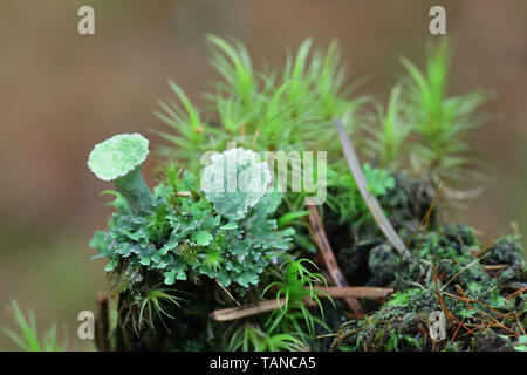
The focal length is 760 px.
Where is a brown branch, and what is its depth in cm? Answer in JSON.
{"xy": [280, 302], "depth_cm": 9.4}
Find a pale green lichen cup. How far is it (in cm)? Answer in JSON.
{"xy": [123, 168], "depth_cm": 8.7}
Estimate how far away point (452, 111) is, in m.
0.124
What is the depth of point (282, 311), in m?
0.093
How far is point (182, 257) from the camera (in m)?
0.088
